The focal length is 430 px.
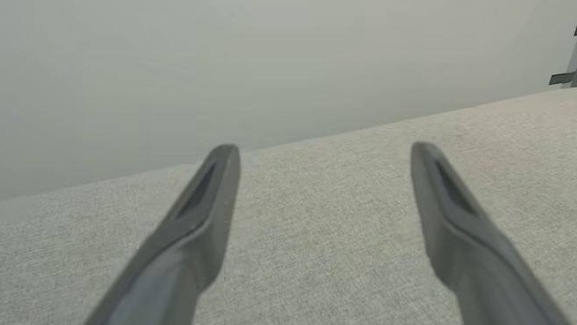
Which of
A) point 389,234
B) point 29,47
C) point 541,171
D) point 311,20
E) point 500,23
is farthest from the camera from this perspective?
point 500,23

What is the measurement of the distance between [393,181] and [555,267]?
11.2cm

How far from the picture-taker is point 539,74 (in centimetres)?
68.1

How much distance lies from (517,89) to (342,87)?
337mm

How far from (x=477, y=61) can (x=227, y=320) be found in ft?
1.811

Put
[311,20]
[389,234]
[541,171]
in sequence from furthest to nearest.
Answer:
[311,20] → [541,171] → [389,234]

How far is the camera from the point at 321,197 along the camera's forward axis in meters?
0.290

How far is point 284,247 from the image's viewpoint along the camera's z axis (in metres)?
0.249

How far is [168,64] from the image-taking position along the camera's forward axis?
1.464ft

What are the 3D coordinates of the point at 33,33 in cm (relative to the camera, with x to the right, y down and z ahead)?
(-23.1, -11.7, 38.6)

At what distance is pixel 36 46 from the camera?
393 mm

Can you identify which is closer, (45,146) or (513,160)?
(513,160)

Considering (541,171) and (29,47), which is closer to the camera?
(541,171)

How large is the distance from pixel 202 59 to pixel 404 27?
0.257 meters

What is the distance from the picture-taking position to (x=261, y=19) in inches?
17.99

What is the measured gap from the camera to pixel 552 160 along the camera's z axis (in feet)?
1.132

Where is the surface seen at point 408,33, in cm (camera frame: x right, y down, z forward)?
(15.4, -16.6, 53.5)

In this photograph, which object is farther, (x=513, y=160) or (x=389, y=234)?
(x=513, y=160)

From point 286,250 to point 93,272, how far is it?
102mm

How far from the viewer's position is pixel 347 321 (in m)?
0.210

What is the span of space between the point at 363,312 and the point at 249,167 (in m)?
0.143

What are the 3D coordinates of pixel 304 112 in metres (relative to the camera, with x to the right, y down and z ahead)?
(0.021, -0.063, 0.540)

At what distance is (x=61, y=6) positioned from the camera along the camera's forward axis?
0.383 metres
